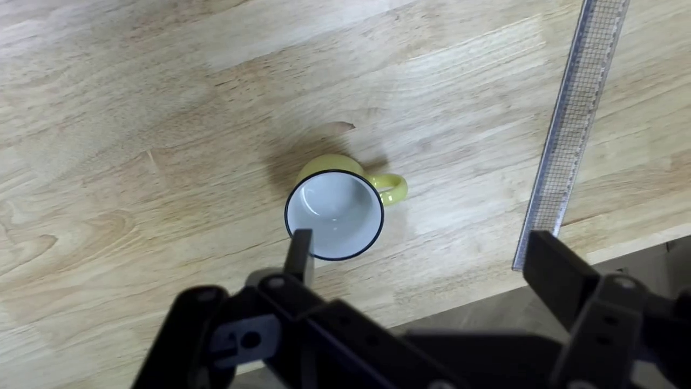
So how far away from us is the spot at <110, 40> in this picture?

approximately 39.5 centimetres

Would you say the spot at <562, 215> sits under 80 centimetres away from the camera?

yes

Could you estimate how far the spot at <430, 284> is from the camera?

approximately 51.9 centimetres

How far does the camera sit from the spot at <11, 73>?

approximately 40.1 centimetres

